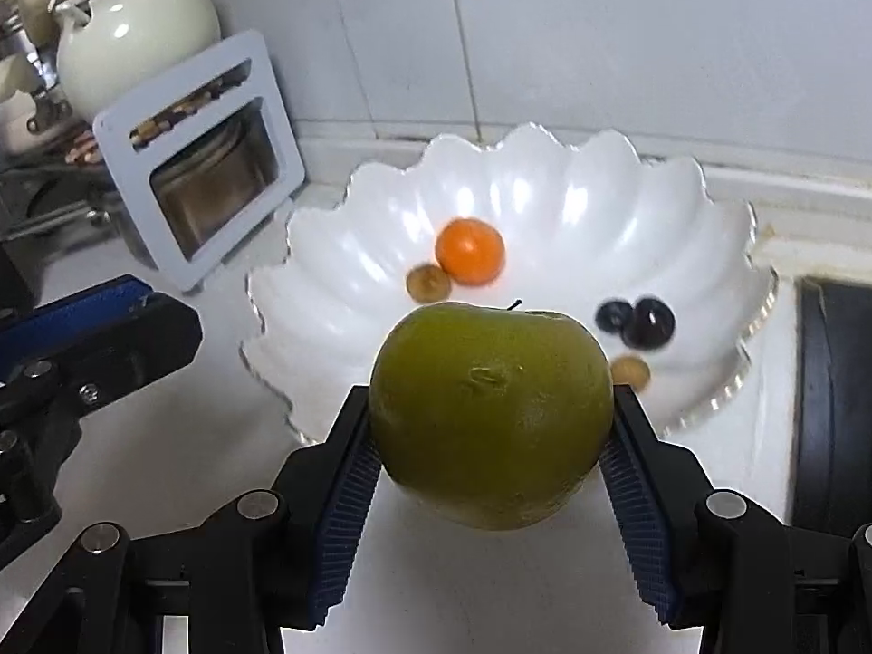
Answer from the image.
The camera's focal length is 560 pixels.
Okay, so there's the white scalloped bowl seen at column 595, row 223. Is the green apple closer to the camera than that, or farther?

Closer

In camera depth, does carrying the green apple to the blueberry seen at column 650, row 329 take it farther from the lens or closer to the lens?

Farther

If the blueberry stays put, which way does the green apple go to reach it, right or left?

Right

Hey, can you tell me if the green apple is narrower than 2 cm? Write 1 for yes and 0 for no.

0

To be horizontally centred in the wrist-camera photo, does the white scalloped bowl seen at column 595, row 223 need to move right or left?

Left

For moving the white scalloped bowl seen at column 595, row 223 to the blueberry, state the direction in the image: up or down.

Down

To get to the green apple, does the white scalloped bowl seen at column 595, row 223 need to travel up or down in the frame?

Down

